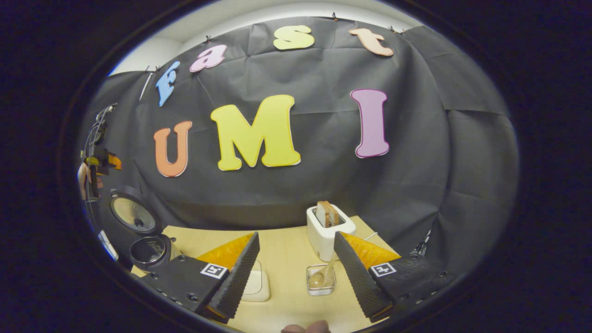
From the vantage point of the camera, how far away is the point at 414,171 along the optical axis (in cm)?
54.0

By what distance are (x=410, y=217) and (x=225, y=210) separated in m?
0.903

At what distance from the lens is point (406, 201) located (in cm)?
57.2

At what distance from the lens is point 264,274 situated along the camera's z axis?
0.362 meters

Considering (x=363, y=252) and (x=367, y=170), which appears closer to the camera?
(x=363, y=252)

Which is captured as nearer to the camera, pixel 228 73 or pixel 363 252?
pixel 363 252

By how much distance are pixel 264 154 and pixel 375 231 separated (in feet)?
2.311

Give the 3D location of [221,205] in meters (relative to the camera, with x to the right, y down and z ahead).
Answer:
(-0.351, 0.185, 0.600)

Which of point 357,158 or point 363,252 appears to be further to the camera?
point 357,158

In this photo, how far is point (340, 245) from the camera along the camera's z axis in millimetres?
121

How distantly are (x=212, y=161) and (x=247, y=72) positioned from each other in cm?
49.5

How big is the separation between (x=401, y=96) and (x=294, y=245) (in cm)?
89.9

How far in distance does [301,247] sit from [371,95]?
0.779 metres

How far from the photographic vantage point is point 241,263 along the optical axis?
8.0 centimetres

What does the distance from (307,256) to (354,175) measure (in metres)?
0.420

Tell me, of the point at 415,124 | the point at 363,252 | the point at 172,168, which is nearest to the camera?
the point at 363,252

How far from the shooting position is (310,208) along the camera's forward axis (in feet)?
1.922

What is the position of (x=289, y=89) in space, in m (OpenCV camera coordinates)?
(-0.034, -0.384, 0.530)

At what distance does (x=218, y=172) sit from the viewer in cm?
57.6

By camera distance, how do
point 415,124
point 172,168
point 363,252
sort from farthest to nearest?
1. point 172,168
2. point 415,124
3. point 363,252

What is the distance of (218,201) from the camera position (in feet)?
1.954

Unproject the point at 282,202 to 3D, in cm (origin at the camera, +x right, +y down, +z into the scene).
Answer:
(-6.2, 15.3, 60.7)

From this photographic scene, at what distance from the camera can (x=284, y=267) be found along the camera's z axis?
41.4 centimetres
